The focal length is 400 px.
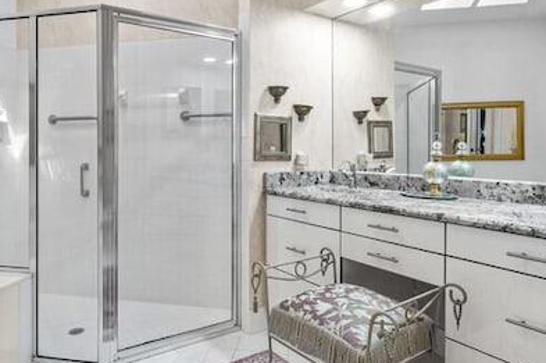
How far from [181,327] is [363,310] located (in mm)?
1336

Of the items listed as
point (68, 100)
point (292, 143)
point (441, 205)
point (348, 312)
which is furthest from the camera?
point (292, 143)

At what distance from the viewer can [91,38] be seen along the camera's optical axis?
2140 mm

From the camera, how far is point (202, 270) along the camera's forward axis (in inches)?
106

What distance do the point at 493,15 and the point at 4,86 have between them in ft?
9.04

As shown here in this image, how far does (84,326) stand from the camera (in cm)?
223

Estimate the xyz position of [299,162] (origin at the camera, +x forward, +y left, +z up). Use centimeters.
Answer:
(270, -17, 14)

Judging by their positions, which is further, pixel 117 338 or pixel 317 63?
pixel 317 63

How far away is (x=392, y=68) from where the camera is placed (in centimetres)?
259

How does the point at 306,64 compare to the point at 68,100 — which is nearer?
the point at 68,100

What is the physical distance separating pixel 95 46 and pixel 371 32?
1.76 metres

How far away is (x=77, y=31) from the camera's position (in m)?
2.13

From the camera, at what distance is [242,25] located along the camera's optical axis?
2.52 m

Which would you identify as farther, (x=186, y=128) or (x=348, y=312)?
(x=186, y=128)

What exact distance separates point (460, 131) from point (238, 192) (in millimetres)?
1336

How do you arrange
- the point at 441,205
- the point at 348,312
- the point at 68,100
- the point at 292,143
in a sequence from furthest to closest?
the point at 292,143 → the point at 68,100 → the point at 441,205 → the point at 348,312

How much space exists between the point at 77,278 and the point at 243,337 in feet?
3.49

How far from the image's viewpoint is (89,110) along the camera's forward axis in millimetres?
2222

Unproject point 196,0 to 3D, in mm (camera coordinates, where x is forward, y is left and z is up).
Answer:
(3008, 597, 1407)

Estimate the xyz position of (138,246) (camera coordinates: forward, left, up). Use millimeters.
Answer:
(2439, 831, -396)

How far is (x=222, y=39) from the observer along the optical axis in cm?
252

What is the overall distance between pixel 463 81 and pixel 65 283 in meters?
2.50

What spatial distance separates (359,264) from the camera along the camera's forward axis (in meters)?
2.49
